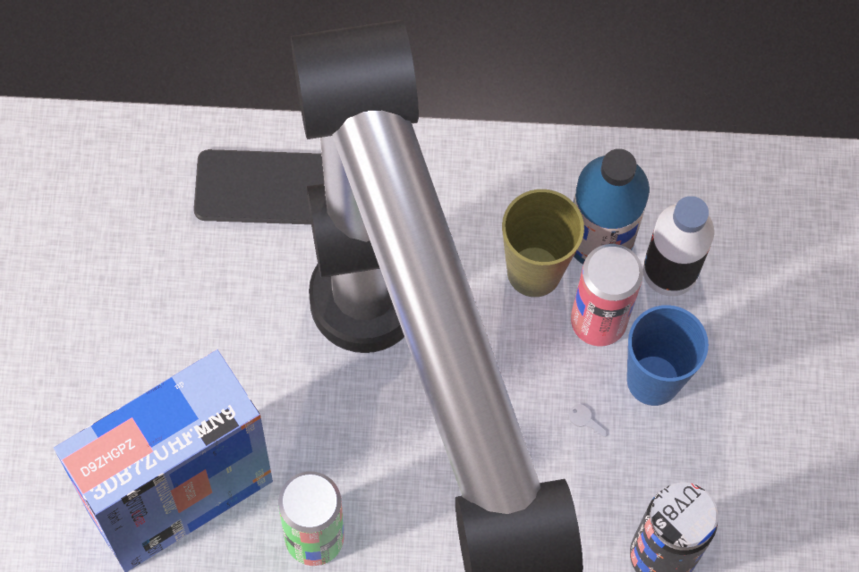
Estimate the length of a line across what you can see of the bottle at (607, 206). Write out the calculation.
Physical span ≈ 6.1 cm
Endpoints: (576, 206), (645, 206)
Span in the image = 645 − 576 = 69 px
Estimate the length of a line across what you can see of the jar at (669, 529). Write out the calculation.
Physical span ≈ 5.8 cm
Endpoints: (643, 517), (706, 547)
Span in the image = √((706 − 643)² + (547 − 517)²) = 70 px
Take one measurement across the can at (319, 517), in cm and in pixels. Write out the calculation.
Physical span ≈ 5.1 cm
Endpoints: (281, 520), (342, 516)
Span in the image = √((342 − 281)² + (520 − 516)²) = 61 px
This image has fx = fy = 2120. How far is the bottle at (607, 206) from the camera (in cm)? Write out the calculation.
Depth = focal length × physical span / span in the image = 2120 × 6.1 / 69 = 187.4 cm
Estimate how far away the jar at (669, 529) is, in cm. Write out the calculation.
Depth = focal length × physical span / span in the image = 2120 × 5.8 / 70 = 175.7 cm
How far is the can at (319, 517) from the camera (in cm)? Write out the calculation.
Depth = focal length × physical span / span in the image = 2120 × 5.1 / 61 = 177.2 cm
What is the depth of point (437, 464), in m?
1.926
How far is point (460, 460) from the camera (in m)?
1.602
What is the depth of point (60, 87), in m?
2.823
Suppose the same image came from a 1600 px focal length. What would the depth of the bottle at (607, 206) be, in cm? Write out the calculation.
Depth = focal length × physical span / span in the image = 1600 × 6.1 / 69 = 141.4 cm
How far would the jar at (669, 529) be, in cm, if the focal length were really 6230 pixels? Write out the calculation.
Depth = focal length × physical span / span in the image = 6230 × 5.8 / 70 = 516.2 cm
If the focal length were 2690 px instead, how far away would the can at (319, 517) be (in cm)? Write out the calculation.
Depth = focal length × physical span / span in the image = 2690 × 5.1 / 61 = 224.9 cm
